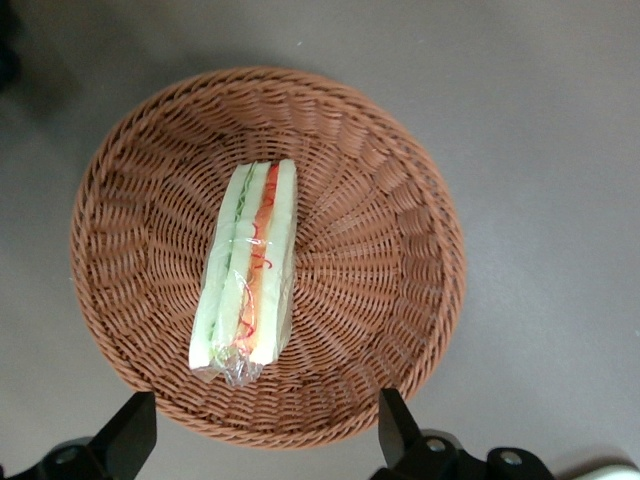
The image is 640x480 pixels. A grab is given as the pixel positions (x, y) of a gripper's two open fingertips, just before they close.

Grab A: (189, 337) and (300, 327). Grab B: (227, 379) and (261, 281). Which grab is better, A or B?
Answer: A

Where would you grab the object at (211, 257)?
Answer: [[170, 310], [310, 298]]

